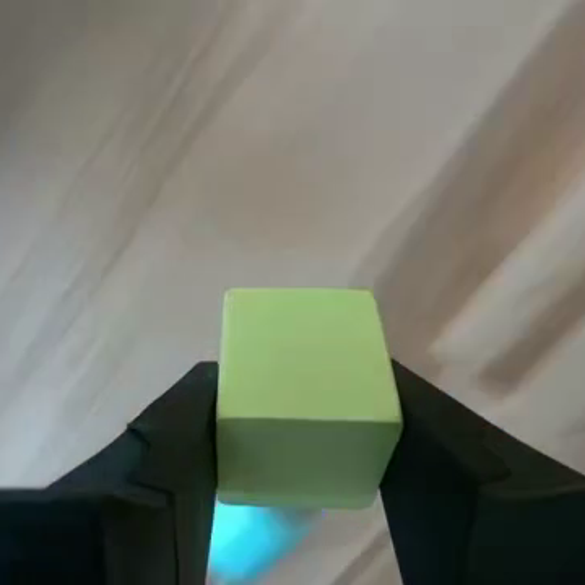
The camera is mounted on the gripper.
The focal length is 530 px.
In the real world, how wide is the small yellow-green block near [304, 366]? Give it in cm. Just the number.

3.0

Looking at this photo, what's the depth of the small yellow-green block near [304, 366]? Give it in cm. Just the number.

8.8

